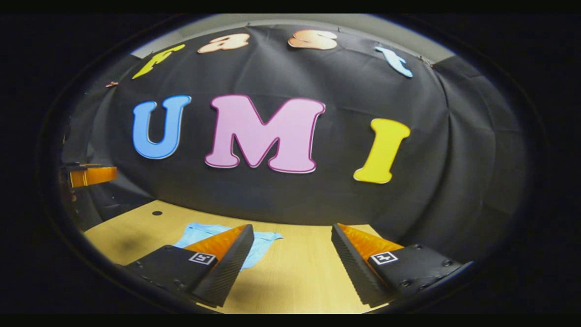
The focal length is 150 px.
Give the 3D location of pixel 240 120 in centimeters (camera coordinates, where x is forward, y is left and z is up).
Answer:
(41.1, 14.8, 14.8)

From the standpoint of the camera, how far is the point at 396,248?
0.068 metres

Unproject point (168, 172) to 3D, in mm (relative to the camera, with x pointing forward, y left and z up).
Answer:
(483, 551, -33)

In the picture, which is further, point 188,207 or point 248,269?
point 188,207

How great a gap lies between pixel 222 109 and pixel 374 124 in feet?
1.581

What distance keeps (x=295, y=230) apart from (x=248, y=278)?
0.343 metres

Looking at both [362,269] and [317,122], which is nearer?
[362,269]

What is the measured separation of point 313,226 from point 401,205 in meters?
0.451

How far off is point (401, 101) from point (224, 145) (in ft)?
2.139

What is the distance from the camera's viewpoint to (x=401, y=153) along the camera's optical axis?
17.35 inches

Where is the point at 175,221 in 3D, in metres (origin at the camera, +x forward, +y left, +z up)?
(0.425, 0.494, -0.268)

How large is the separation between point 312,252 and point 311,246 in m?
0.035

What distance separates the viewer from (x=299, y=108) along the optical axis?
0.401 meters

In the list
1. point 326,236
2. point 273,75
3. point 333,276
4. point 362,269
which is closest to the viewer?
point 362,269

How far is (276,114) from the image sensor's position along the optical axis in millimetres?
406

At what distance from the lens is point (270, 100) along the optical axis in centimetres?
39.1

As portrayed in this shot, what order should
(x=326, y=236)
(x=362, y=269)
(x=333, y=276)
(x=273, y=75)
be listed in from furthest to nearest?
(x=326, y=236) > (x=273, y=75) > (x=333, y=276) > (x=362, y=269)

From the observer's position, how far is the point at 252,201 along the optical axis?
20.91 inches

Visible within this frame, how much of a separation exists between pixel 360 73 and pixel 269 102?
0.322 metres

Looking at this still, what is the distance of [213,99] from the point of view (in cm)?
38.2

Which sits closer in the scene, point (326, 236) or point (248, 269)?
point (248, 269)

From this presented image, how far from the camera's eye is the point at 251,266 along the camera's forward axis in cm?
31.0

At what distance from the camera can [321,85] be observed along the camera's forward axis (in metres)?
0.372
